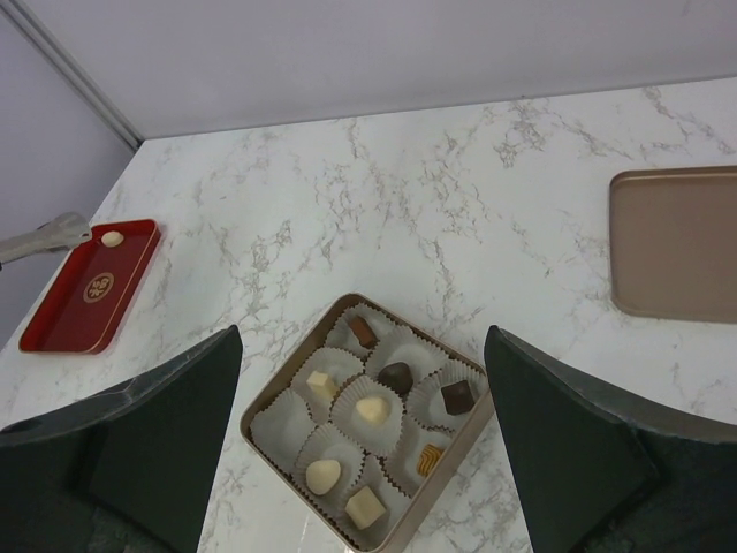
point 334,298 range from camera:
21.8 in
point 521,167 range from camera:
22.7 in
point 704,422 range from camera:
2.9 in
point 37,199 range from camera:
31.5 in
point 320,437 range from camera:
17.1 in
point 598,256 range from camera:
18.8 in
